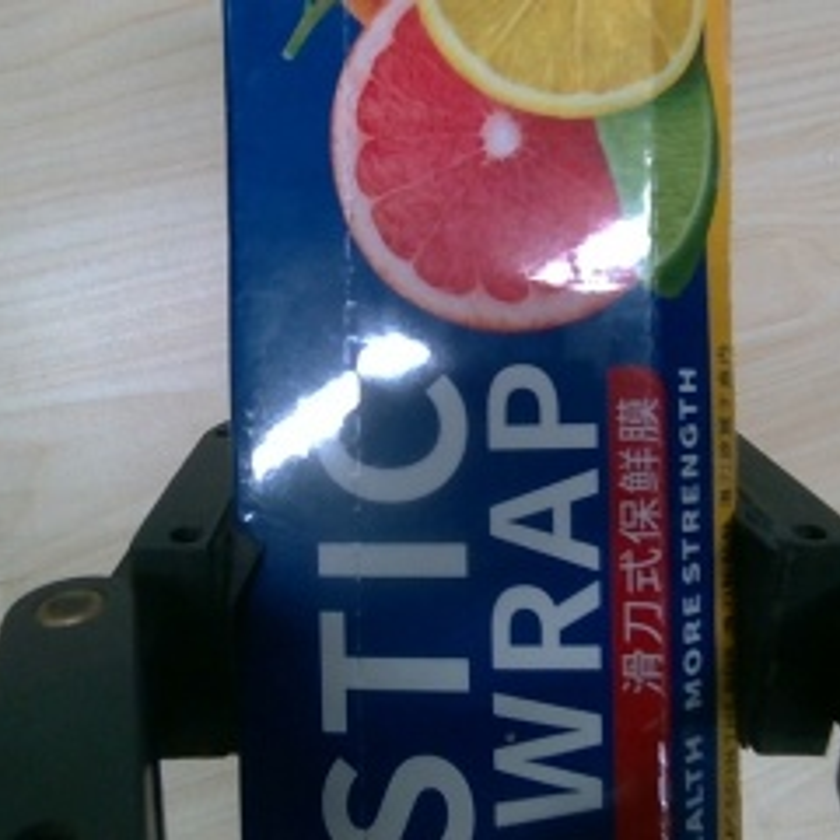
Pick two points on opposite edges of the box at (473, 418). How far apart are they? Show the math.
Real span ≈ 4.3 cm
Opposite edges: (235, 422), (729, 414)
Span in the image = sqrt((729 - 235)^2 + (422 - 414)^2) = 494 px
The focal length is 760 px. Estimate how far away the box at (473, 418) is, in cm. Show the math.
Distance = focal length * real span / span in the image = 760 * 4.3 / 494 = 6.6 cm
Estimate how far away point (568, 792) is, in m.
0.065
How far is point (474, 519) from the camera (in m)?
0.064
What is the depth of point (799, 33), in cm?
24.8
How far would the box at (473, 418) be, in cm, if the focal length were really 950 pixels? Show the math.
Distance = focal length * real span / span in the image = 950 * 4.3 / 494 = 8.3 cm
